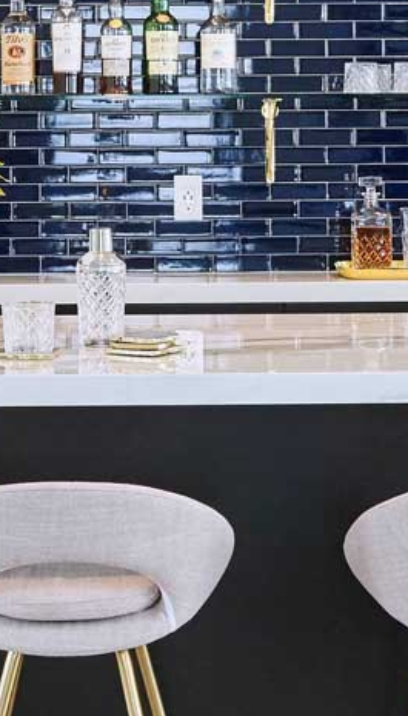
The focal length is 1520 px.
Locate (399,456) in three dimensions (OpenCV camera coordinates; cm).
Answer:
(33, 17, 257)

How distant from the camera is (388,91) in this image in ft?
15.1

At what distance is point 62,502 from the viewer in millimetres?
2113

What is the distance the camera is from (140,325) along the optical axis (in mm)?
3265

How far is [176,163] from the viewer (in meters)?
4.80

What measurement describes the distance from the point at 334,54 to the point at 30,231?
3.64ft

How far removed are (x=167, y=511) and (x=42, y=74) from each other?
288cm

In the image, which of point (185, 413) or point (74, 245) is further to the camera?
point (74, 245)

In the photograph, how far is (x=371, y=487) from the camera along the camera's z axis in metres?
2.58

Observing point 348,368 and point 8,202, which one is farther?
point 8,202

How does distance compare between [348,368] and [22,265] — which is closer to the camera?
[348,368]

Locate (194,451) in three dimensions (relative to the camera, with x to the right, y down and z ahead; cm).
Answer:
(-2, 16, 258)

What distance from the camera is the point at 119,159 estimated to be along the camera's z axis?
4810 millimetres

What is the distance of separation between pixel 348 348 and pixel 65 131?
2.33 meters

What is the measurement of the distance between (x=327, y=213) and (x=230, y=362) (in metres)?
2.30

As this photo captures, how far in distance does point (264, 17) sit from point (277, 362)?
2427 mm

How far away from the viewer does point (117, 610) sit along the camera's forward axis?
7.06 ft

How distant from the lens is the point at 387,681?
2622 mm

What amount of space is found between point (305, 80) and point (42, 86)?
0.82 m

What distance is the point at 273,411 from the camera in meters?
2.58

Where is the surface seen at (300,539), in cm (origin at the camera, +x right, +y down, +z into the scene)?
(17, 31, 260)
